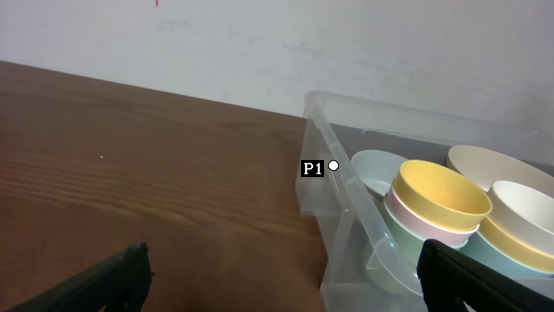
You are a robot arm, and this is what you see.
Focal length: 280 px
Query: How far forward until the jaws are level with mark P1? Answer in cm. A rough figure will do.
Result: That'd be 14 centimeters.
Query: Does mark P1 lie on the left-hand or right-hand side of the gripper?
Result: Should be right.
